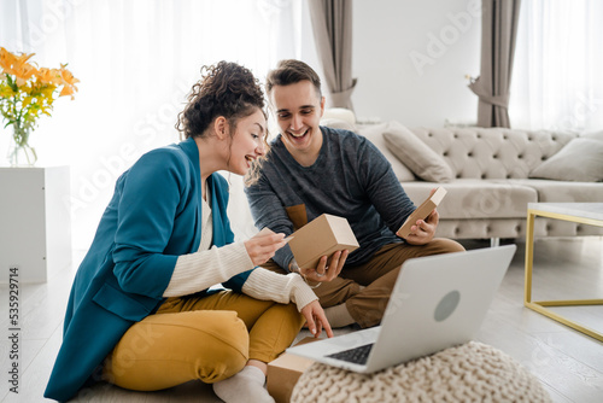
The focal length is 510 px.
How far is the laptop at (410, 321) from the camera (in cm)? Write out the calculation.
Opposite edges: (286, 350), (501, 281)
True size ≈ 33.6 cm
Apparent size = √((501 − 286)² + (350 − 281)²) = 226 px
Distance = focal length × true size ÷ apparent size = 510 × 33.6 ÷ 226 = 75.8 cm
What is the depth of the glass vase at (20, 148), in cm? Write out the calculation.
Opposite edges: (22, 127), (22, 166)
True size ≈ 19.4 cm
Apparent size = 166 − 127 = 39 px
Distance = focal length × true size ÷ apparent size = 510 × 19.4 ÷ 39 = 253.7 cm
